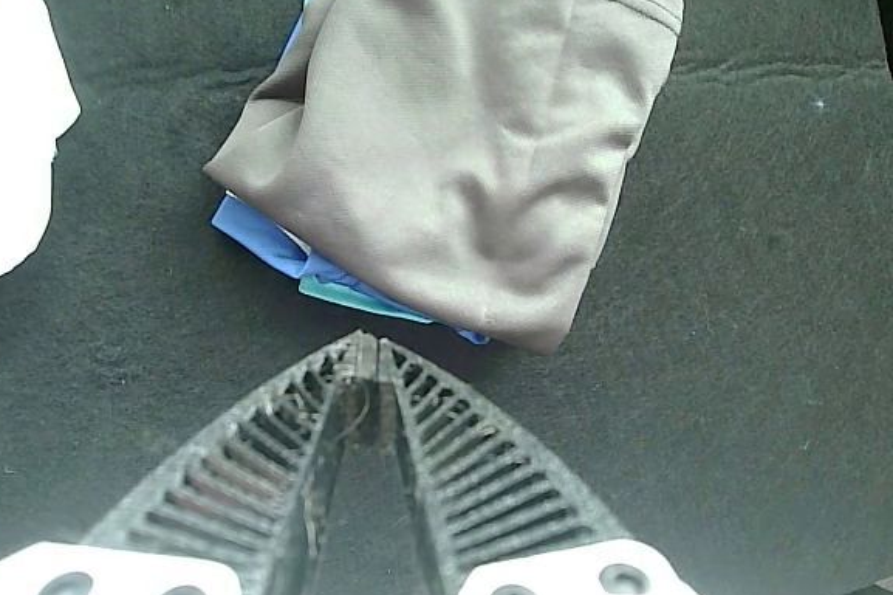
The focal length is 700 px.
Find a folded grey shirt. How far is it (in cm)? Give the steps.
Pixel: (477, 151)
Edges: (303, 20), (619, 191)
Apparent size = √((619 − 303)² + (191 − 20)²) = 359 px
Physical size ≈ 15.2 cm
Distance from the camera = focal length × physical size ÷ apparent size = 700 × 15.2 ÷ 359 = 29.6 cm
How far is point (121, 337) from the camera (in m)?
0.295
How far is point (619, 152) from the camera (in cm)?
29.7
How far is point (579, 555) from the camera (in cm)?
7.7
